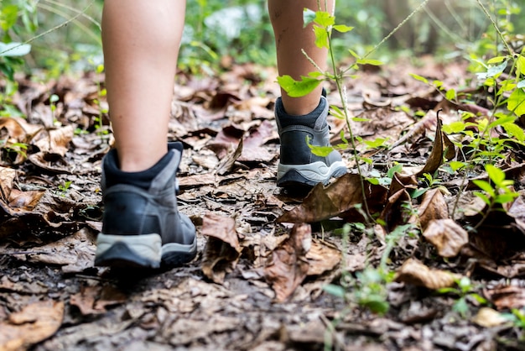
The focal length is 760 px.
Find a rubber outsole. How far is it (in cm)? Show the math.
Location: (141, 251)
Endpoints: (96, 250), (195, 254)
Size in the image = √((195 − 96)² + (254 − 250)²) = 99 px
Real size ≈ 12.0 cm
Distance from the camera = focal length × real size ÷ size in the image = 760 × 12.0 ÷ 99 = 92.1 cm
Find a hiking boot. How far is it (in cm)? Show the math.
Location: (143, 217)
Endpoints: (147, 267), (168, 144)
Size in the image = √((168 − 147)² + (267 − 144)²) = 125 px
Real size ≈ 15.4 cm
Distance from the camera = focal length × real size ÷ size in the image = 760 × 15.4 ÷ 125 = 93.6 cm
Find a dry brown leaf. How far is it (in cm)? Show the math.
Location: (335, 200)
Endpoints: (278, 218), (384, 187)
Size in the image = √((384 − 278)² + (218 − 187)²) = 110 px
Real size ≈ 15.6 cm
Distance from the camera = focal length × real size ÷ size in the image = 760 × 15.6 ÷ 110 = 107.8 cm
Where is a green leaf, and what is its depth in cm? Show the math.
Location: (298, 85)
Endpoints: (278, 82), (317, 86)
Size in the image = √((317 − 278)² + (86 − 82)²) = 39 px
Real size ≈ 5.1 cm
Distance from the camera = focal length × real size ÷ size in the image = 760 × 5.1 ÷ 39 = 99.4 cm
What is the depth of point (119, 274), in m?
0.977
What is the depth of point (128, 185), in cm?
92.3
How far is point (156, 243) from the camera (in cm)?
93.4
